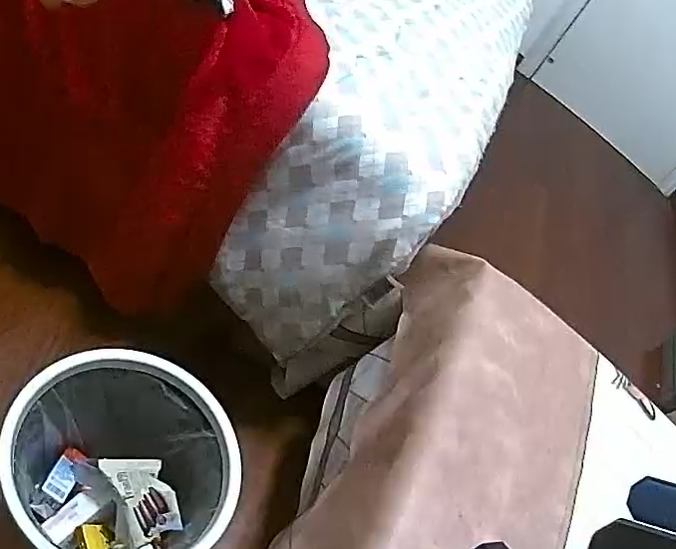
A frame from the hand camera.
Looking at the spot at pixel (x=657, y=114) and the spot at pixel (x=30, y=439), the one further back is the spot at pixel (x=657, y=114).
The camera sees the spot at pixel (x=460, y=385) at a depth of 23.4 in.
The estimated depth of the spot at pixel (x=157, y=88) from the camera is 27.3 in.
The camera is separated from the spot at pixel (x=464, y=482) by 20.7 in.
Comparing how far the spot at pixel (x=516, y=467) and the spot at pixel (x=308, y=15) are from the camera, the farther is the spot at pixel (x=308, y=15).
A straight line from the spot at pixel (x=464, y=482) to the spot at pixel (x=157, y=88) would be 21.8 in long.
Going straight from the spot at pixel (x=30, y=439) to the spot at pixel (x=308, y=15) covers 27.2 in.
